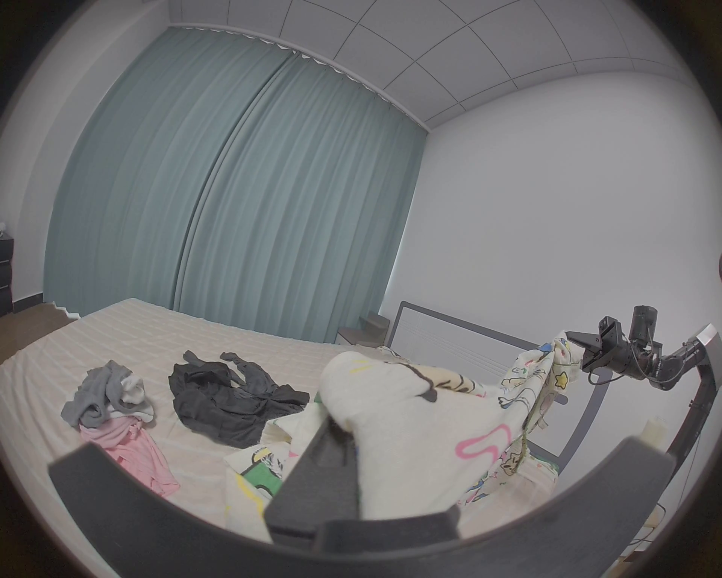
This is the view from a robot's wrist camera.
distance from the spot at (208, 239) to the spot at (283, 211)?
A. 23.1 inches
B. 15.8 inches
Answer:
A
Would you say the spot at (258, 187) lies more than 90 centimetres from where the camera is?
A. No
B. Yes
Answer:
B
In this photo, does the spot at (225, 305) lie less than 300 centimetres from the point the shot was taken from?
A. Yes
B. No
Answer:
A
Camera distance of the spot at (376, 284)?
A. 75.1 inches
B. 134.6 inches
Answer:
A
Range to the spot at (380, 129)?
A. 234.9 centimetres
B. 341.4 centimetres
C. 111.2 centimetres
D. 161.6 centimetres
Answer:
D
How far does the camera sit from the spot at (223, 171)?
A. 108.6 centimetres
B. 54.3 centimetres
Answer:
A
